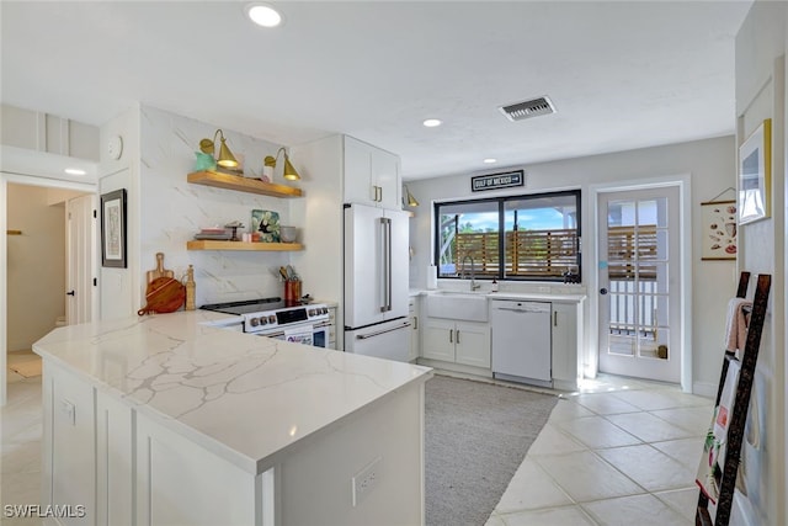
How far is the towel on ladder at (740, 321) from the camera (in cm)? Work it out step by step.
Opposite edges: (741, 297), (732, 353)
Real size ≈ 25.1 cm
Apparent size = √((741 - 732)² + (353 - 297)²) = 57 px
Focal length ≈ 380 px
Depth = focal length × real size / apparent size = 380 × 25.1 / 57 = 167.3 cm
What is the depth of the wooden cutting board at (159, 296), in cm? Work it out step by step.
Opposite edges: (138, 315), (185, 286)
Real size ≈ 39.4 cm
Apparent size = √((185 - 138)² + (315 - 286)²) = 55 px
Depth = focal length × real size / apparent size = 380 × 39.4 / 55 = 272.2 cm
